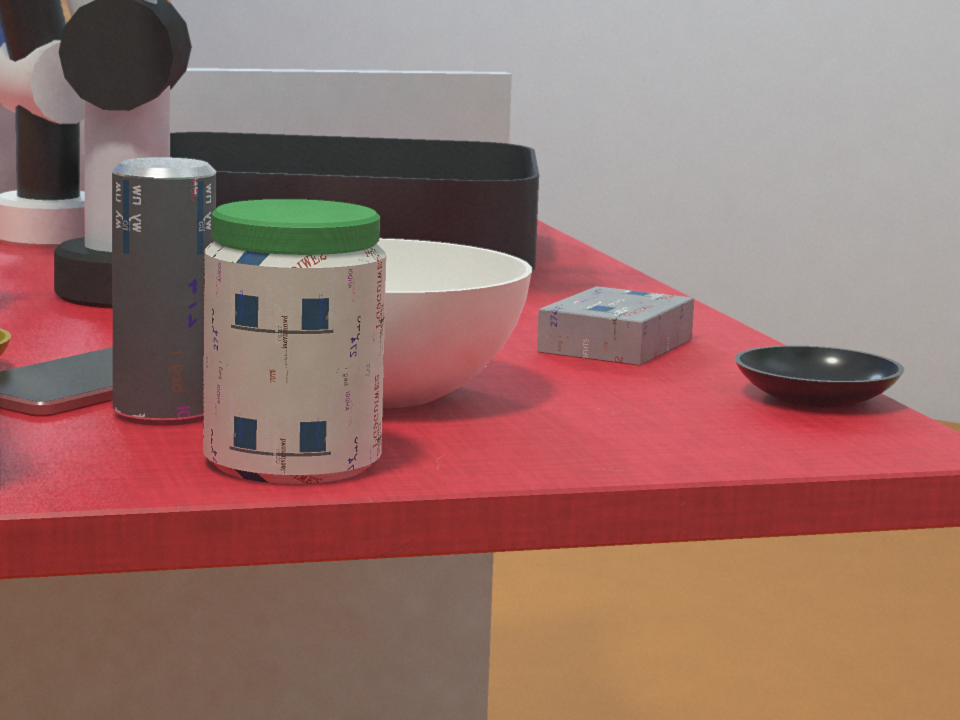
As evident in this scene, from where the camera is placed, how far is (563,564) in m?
2.969

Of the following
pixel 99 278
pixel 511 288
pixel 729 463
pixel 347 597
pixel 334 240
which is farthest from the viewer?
pixel 347 597

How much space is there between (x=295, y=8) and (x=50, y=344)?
323.6 centimetres

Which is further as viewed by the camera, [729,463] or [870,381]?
[870,381]

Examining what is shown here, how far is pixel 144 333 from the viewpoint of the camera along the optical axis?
1078 millimetres

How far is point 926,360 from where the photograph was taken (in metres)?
3.886

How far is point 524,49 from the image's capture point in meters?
4.179

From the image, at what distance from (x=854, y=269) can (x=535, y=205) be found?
2.441 m

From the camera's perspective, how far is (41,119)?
5.251ft

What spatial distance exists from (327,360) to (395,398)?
15.5 cm

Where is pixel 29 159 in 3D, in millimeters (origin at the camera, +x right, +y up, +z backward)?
(-344, 153, -1609)

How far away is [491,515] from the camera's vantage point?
993 mm

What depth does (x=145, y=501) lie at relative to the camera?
95.7 centimetres

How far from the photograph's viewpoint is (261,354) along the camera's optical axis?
97.6 cm

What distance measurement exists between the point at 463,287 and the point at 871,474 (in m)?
0.292

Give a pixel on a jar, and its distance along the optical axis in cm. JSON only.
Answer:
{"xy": [293, 340], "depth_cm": 97.3}

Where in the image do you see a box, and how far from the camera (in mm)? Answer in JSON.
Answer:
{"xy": [615, 325], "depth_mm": 1275}

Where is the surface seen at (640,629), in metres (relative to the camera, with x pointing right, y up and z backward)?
(0.207, -0.348, -2.714)
